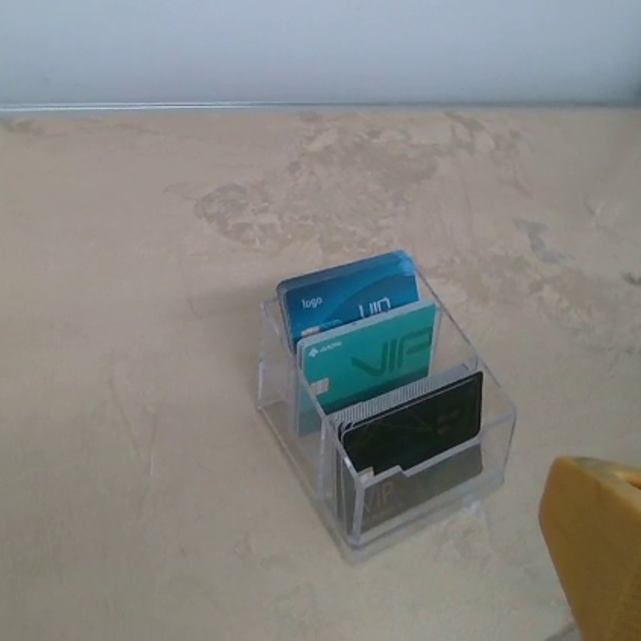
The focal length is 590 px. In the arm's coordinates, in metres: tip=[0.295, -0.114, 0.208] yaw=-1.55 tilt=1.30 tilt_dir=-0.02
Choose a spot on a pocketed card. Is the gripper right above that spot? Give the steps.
Pocketed card: at (320, 300)
Spot straight below the gripper: below the image
Gap right in the image ≈ 0.058 m
Gap up in the image ≈ 0.174 m
Image right, in the arm's axes = (cos(yaw), sin(yaw)) = (cos(-1.55), sin(-1.55)) = (0.021, -1.000)
Image up, in the arm's axes = (-sin(yaw), cos(yaw)) = (1.000, 0.021)
Move = gap right · image right + gap up · image up = 0.058 · (0.021, -1.000) + 0.174 · (1.000, 0.021) = (0.175, -0.054) m
Target = tip + move = (0.295, -0.114) + (0.175, -0.054) = (0.470, -0.168) m
Distance to move = √(0.175² + (-0.054)²) = 0.183 m
Lined up (within 0.02 m)? 0.183 ≥ 0.02, so no
